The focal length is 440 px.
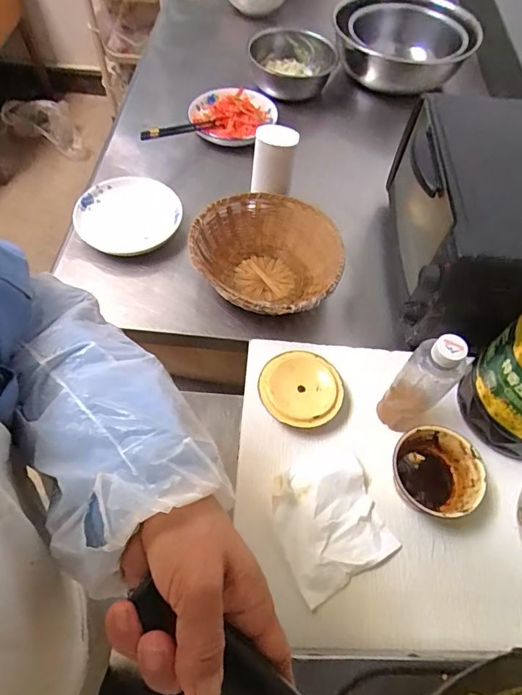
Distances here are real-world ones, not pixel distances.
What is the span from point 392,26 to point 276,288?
31.91 inches

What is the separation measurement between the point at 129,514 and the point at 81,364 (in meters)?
0.116

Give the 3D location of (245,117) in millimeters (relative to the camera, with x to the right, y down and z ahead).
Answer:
(-33, -485, 942)

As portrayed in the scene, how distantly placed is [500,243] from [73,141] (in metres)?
1.995

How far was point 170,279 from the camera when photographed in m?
0.739

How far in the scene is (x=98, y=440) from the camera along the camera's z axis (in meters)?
0.255

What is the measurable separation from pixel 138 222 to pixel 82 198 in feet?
0.336

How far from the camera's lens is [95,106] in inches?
83.10

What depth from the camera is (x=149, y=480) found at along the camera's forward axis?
235 mm

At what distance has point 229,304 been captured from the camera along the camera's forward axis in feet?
2.335

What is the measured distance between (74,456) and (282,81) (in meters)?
1.009

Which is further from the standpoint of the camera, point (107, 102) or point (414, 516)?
point (107, 102)

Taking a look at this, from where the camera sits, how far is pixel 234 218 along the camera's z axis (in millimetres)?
773

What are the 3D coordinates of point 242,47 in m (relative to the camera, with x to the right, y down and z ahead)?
(-0.054, -0.840, 1.252)

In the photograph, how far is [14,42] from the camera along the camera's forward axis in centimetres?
203.8

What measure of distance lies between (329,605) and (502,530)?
0.240 m

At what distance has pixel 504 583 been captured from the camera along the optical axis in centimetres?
52.0

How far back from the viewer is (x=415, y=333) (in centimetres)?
65.1

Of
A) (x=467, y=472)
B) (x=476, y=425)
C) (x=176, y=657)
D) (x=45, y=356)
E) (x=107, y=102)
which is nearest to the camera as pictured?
(x=176, y=657)

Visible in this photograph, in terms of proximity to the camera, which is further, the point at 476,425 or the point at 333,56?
the point at 333,56

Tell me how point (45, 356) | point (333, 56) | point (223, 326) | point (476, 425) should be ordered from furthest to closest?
1. point (333, 56)
2. point (223, 326)
3. point (476, 425)
4. point (45, 356)

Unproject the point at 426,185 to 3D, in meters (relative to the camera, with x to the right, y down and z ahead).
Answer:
(0.222, -0.218, 0.605)

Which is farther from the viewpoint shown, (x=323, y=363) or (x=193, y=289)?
(x=193, y=289)
